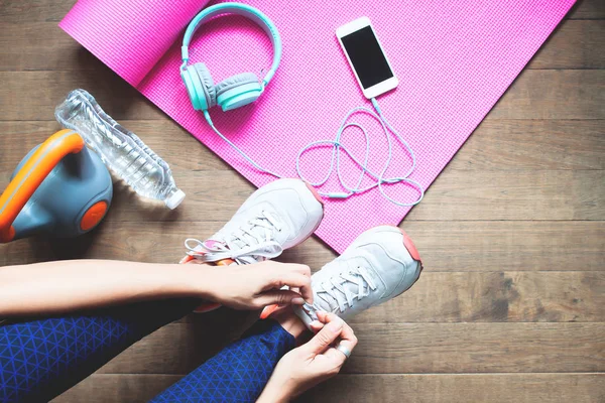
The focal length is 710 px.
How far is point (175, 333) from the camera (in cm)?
108.1
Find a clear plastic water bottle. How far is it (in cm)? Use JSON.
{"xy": [119, 148], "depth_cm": 107.5}
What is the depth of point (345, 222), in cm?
109.1
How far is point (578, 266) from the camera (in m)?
1.093
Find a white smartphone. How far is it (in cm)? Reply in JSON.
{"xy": [366, 57], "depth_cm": 108.9}
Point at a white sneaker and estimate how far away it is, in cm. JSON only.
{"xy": [264, 225], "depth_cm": 105.1}
